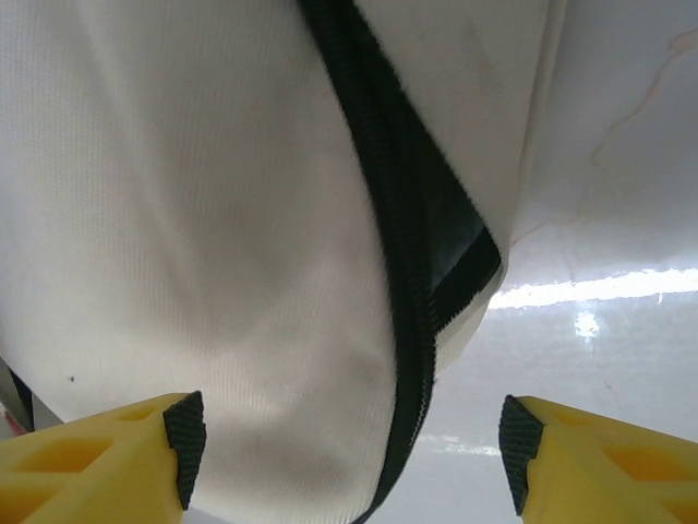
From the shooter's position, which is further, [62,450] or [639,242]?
[639,242]

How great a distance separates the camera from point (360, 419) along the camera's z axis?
97 mm

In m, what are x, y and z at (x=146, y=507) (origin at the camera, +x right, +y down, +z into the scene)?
(-0.033, 0.041, 0.071)

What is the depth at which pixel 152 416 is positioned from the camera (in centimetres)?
7.9

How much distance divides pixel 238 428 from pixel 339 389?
3.4 cm

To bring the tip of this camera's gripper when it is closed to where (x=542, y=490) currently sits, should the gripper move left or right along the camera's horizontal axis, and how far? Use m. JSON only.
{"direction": "right", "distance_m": 0.034}

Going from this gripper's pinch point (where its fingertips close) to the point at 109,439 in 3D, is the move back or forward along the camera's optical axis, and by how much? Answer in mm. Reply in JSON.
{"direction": "back", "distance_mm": 23}

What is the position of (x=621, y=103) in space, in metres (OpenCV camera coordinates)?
(0.065, -0.038, 0.101)

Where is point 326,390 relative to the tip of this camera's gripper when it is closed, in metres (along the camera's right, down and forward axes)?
(-0.006, -0.004, 0.006)

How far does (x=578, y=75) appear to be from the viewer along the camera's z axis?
0.336 feet

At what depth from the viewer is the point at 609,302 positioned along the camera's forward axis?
12.2 centimetres

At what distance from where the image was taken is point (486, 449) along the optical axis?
16.8 cm

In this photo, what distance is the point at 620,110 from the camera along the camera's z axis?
0.333ft

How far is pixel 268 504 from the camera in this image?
113 millimetres

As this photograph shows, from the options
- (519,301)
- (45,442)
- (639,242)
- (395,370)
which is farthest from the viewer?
(519,301)

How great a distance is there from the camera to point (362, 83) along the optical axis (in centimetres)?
8.0

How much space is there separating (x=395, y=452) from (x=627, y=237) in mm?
82

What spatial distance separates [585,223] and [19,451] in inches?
5.23

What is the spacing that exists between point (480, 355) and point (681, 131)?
0.088 meters

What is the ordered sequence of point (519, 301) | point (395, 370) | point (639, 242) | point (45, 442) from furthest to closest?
point (519, 301)
point (639, 242)
point (395, 370)
point (45, 442)

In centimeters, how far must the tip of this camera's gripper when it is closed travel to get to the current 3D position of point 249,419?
3.2

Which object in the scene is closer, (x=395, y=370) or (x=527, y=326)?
(x=395, y=370)

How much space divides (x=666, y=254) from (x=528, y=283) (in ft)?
0.117

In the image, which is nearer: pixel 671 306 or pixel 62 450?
pixel 62 450

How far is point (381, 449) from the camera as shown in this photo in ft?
0.319

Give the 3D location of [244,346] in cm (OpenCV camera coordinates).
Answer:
(-2.5, 2.1, 10.5)

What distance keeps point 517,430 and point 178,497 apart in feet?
0.225
